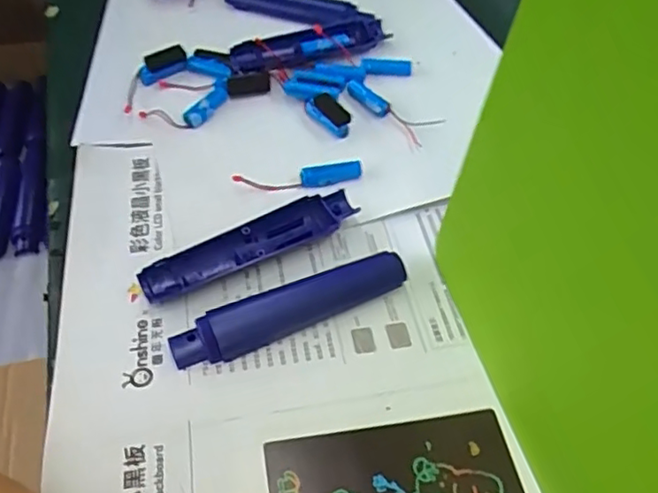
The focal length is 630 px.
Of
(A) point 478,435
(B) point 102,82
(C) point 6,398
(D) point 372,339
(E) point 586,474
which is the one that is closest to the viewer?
(A) point 478,435

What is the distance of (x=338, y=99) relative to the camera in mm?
560

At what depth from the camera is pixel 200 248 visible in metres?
0.457

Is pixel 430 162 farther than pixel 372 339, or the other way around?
pixel 430 162

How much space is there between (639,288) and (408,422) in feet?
0.834

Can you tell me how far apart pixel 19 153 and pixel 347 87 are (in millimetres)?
462

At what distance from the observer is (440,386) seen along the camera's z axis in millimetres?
405

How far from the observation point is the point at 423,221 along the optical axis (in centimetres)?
49.7

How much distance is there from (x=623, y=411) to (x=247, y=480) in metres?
0.375

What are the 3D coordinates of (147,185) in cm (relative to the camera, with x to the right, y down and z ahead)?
(-14.4, -4.8, 50.1)

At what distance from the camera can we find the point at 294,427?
0.386 meters

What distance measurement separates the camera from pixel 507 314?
50.3 centimetres

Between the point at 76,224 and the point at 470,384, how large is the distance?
0.327m

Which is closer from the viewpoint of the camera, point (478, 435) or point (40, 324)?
point (478, 435)

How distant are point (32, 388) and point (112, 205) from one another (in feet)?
0.572

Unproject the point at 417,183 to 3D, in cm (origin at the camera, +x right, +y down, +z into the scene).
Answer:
(7.5, -5.3, 53.2)

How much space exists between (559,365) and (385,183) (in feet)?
0.716

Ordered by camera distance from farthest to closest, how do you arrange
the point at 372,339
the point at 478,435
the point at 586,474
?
the point at 586,474 → the point at 372,339 → the point at 478,435

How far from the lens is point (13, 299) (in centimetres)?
68.8

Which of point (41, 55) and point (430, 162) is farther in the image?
point (41, 55)

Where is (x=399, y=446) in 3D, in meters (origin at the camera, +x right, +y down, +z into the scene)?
(0.042, 0.121, 0.381)

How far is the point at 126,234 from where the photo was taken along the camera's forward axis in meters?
0.472

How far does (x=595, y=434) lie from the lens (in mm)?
573
